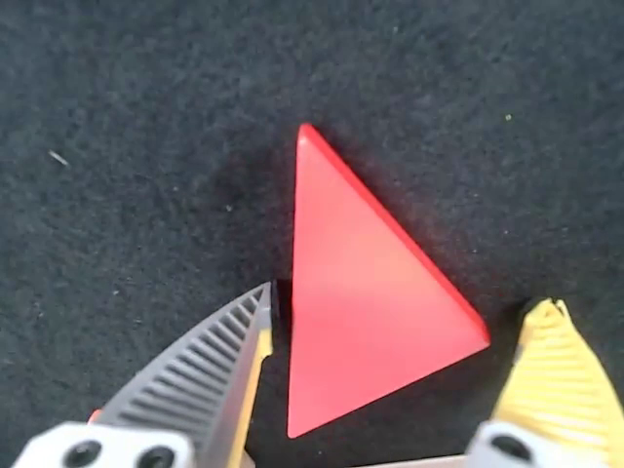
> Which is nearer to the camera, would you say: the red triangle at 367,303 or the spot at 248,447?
the red triangle at 367,303
